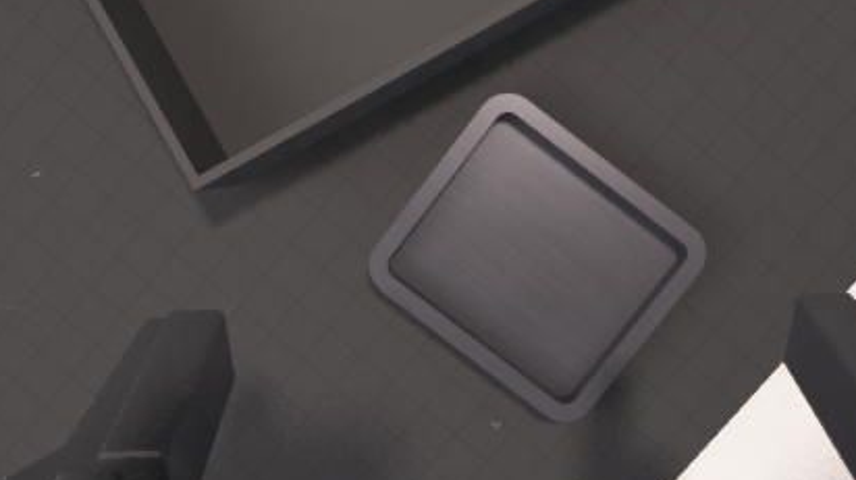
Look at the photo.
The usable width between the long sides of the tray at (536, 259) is 2.2 inches.
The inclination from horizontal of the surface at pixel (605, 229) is 0 degrees.
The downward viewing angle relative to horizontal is 84 degrees.
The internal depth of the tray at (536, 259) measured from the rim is 0.3 inches.
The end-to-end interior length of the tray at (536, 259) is 2.5 inches.
